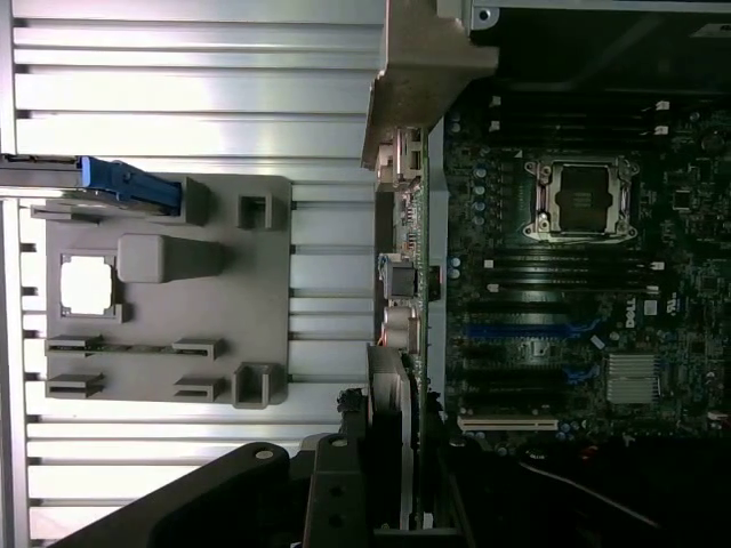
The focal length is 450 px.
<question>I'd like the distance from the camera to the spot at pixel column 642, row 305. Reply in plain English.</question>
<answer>Somewhere near 0.397 m.</answer>
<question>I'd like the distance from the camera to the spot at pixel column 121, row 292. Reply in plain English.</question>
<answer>Somewhere near 0.401 m.</answer>
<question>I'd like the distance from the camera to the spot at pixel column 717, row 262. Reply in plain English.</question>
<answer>Somewhere near 0.396 m.</answer>
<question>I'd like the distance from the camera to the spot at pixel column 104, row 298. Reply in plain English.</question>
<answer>Somewhere near 0.388 m.</answer>
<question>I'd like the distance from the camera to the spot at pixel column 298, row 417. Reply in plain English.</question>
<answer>Somewhere near 0.416 m.</answer>
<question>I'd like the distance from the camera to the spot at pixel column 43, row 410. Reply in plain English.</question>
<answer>Somewhere near 0.417 m.</answer>
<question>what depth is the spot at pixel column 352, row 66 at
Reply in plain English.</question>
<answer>Its depth is about 0.397 m.</answer>
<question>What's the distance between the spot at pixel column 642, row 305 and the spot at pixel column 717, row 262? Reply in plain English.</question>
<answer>~0.077 m</answer>
